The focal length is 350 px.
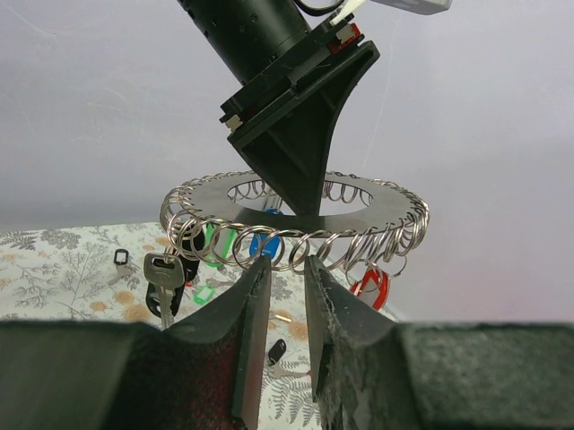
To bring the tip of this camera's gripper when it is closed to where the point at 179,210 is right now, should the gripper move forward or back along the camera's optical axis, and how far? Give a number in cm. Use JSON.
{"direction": "forward", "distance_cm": 2.7}

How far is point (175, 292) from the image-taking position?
0.21 m

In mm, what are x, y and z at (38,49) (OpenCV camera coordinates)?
(-388, -261, 534)

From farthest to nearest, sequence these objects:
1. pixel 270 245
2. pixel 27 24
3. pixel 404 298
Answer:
pixel 404 298 → pixel 27 24 → pixel 270 245

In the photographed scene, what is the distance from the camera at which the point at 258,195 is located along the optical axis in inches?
9.72

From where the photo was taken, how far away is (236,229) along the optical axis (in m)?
0.15

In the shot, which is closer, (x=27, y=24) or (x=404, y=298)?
(x=27, y=24)

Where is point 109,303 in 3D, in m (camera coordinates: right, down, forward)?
(-0.268, 0.125, 0.518)

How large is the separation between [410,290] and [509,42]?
0.49m

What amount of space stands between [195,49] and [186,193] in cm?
58.5

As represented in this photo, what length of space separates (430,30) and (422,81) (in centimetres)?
9.5

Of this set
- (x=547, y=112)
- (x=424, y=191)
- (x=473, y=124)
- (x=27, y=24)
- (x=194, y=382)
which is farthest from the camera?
(x=424, y=191)

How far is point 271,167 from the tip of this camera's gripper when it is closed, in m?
0.10

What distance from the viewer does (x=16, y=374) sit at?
32mm

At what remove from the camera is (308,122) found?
8.54 inches

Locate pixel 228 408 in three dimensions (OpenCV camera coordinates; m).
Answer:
(-0.012, 0.035, 0.065)

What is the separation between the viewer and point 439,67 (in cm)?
66.6

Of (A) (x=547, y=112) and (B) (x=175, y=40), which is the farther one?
(B) (x=175, y=40)

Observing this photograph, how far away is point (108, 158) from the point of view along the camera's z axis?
685 mm

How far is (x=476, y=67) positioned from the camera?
0.62m

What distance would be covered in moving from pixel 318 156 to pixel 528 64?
1.776 feet

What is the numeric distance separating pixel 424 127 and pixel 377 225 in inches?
24.10

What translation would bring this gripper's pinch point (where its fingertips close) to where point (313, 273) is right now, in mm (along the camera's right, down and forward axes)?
(9, 0, -30)

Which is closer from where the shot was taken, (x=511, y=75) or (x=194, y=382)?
(x=194, y=382)

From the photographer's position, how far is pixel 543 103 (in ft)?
1.82

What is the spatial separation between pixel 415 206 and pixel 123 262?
548 millimetres

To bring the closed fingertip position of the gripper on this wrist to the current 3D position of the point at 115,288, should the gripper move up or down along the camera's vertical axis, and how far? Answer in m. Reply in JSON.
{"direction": "down", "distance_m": 0.090}
